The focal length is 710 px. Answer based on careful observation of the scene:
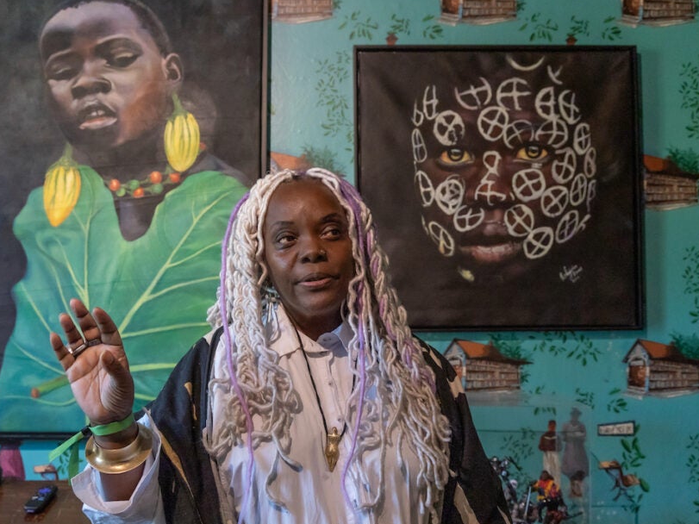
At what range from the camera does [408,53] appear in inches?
79.0

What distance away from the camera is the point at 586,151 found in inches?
79.0

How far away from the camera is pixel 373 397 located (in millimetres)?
1184

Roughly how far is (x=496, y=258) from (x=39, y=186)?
1287mm

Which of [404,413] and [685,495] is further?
[685,495]

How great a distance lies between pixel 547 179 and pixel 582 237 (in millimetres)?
188

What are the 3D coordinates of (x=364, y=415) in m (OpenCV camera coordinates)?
(0.02, 0.25, 1.16)

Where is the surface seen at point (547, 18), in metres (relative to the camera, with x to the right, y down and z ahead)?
(0.57, -0.69, 2.04)

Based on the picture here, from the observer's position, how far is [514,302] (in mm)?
1990

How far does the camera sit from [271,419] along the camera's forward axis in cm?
111

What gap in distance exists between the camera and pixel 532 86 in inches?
79.1

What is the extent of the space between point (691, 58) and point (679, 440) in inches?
42.9

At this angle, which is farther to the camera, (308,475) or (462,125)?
(462,125)

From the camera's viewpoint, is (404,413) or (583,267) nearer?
(404,413)

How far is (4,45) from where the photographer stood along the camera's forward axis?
2007mm

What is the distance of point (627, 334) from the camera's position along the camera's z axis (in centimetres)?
202

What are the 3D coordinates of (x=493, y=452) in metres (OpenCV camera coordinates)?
(0.39, 0.51, 1.91)

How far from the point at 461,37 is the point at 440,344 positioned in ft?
2.86

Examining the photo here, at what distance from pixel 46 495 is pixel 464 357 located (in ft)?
3.72

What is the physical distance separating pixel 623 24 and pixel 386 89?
0.71 meters

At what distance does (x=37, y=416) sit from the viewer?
77.5 inches
